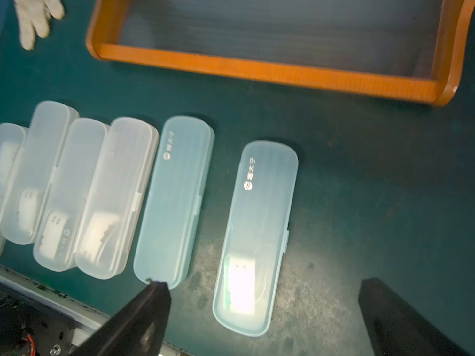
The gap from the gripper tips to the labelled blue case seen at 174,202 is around 22.7 cm.
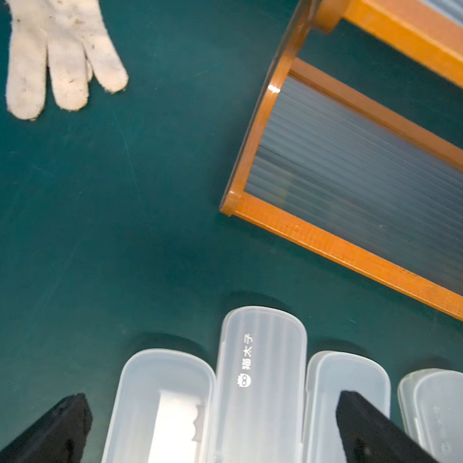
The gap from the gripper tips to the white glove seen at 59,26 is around 31.9 cm.
